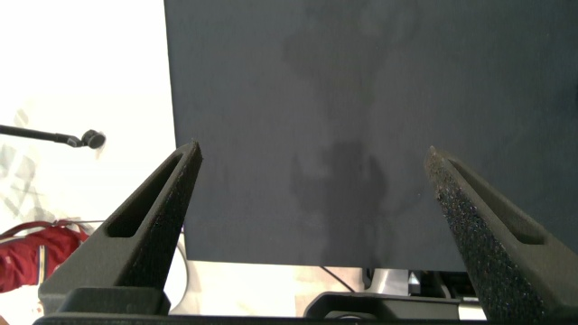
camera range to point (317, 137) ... 16 inches
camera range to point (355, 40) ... 16 inches
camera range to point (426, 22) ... 15 inches
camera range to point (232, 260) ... 18 inches
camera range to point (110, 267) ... 3 inches
